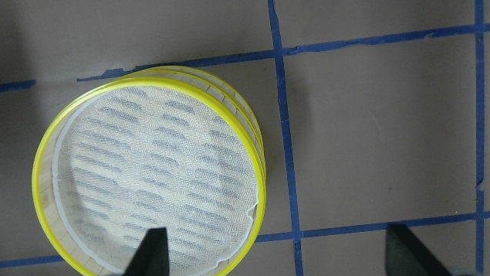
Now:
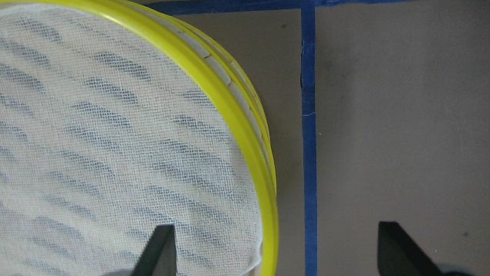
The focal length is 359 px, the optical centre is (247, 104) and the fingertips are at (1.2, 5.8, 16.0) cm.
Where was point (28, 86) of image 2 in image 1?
[131, 121]
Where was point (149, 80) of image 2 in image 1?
[194, 113]
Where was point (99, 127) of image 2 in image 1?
[169, 139]
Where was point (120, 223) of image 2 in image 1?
[183, 189]
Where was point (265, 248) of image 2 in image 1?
[260, 195]
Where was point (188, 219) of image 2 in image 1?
[219, 185]
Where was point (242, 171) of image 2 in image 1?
[246, 156]
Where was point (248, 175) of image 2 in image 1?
[249, 159]
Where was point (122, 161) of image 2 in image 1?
[182, 156]
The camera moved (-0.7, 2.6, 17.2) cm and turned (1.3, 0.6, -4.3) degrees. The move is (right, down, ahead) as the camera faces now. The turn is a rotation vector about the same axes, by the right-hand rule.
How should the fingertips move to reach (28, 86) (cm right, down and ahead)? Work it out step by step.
Same point in image 1: (131, 121)
Lens distortion: small
Corrected for the turn = (131, 121) rotated by (-1.3, -0.6, 4.3) degrees = (125, 120)
Shift in x = 125 − 28 = 97 px
Pixels from centre = 125 − 247 = -122 px
Depth = (focal length × move right − pixels from centre × move ahead) ÷ shift = (359 × (-0.7) − (-122) × 17.2) ÷ 97 = (-251.3 − (-2098.4)) ÷ 97 = 1847.1 ÷ 97 = 19.0 cm
Right of the camera = (x − centre x) × depth ÷ focal length = (28 − 247) × 19.0 ÷ 359 = -11.6 cm
Down from the camera = (y − centre y) × depth ÷ focal length = (86 − 104) × 19.0 ÷ 359 = -1.0 cm
Offset = (right, down, depth) − fingertips = (-11.6, -1.0, 19.0) − (1.2, 5.8, 16.0) = (-12.8, -6.8, 3.0) cm
Between the fingers? no
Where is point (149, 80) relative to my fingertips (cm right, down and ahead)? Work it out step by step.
Same point in image 1: (194, 113)
Lens distortion: small
Corrected for the turn = (194, 113) rotated by (-1.3, -0.6, 4.3) degrees = (189, 117)
Shift in x = 189 − 149 = 40 px
Pixels from centre = 189 − 247 = -58 px
Depth = (focal length × move right − pixels from centre × move ahead) ÷ shift = (359 × (-0.7) − (-58) × 17.2) ÷ 40 = (-251.3 − (-997.6)) ÷ 40 = 746.3 ÷ 40 = 18.7 cm
Right of the camera = (x − centre x) × depth ÷ focal length = (149 − 247) × 18.7 ÷ 359 = -5.1 cm
Down from the camera = (y − centre y) × depth ÷ focal length = (80 − 104) × 18.7 ÷ 359 = -1.3 cm
Offset = (right, down, depth) − fingertips = (-5.1, -1.3, 18.7) − (1.2, 5.8, 16.0) = (-6.3, -7.1, 2.7) cm
Between the fingers? no
